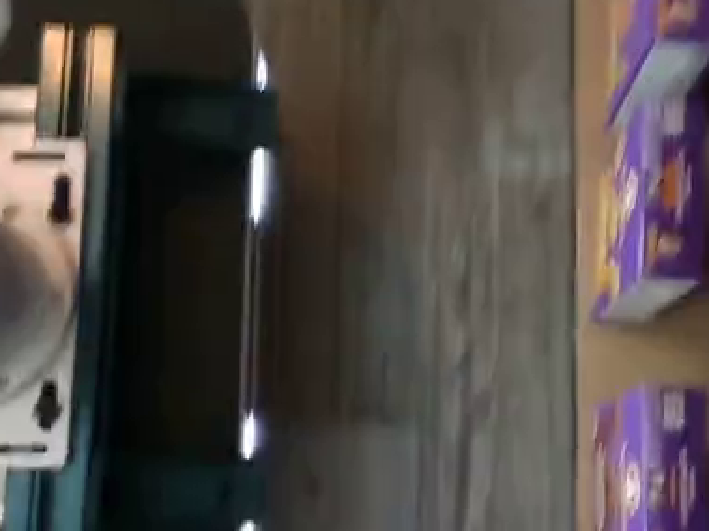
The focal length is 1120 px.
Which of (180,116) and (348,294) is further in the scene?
(348,294)

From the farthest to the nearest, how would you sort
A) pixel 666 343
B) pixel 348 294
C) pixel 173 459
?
pixel 348 294, pixel 666 343, pixel 173 459

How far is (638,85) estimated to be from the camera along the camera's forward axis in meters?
0.897

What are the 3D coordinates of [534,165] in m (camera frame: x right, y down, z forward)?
(0.174, -0.097, 1.085)

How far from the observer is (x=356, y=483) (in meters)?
1.027

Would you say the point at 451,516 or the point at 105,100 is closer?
the point at 105,100

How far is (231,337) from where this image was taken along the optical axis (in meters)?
0.723

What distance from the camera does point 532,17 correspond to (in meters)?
1.119

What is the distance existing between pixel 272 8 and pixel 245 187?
17.33 inches

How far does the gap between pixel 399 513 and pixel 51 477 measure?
44.0 cm

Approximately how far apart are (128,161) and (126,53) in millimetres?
85

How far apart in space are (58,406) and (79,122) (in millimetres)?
168

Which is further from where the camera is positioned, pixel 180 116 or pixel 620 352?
pixel 620 352

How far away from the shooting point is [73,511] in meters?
0.640

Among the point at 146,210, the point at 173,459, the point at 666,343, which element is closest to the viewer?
the point at 173,459

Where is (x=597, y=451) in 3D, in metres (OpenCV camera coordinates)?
(0.199, 0.153, 0.912)

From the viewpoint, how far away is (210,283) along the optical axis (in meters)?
0.729

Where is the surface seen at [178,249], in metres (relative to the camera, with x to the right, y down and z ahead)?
(-0.111, -0.010, 0.732)

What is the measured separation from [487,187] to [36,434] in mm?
560

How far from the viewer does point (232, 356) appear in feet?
2.364

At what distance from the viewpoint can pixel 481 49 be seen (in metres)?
1.114

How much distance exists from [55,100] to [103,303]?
127mm

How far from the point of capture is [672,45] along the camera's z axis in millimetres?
820
